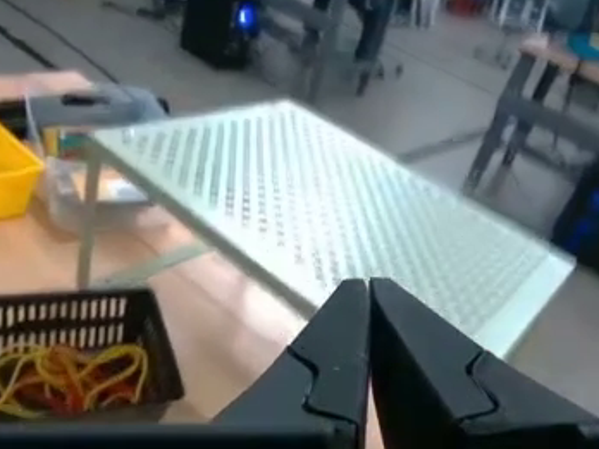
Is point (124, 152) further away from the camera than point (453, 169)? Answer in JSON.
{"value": false}
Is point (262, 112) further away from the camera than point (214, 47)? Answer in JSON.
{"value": false}
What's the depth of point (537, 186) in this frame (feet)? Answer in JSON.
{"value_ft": 10.8}
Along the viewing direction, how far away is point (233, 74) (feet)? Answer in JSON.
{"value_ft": 11.7}
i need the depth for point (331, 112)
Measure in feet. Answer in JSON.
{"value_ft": 11.4}
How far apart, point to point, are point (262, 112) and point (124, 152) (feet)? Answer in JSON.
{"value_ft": 0.6}
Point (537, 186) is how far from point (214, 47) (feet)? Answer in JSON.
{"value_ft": 7.2}
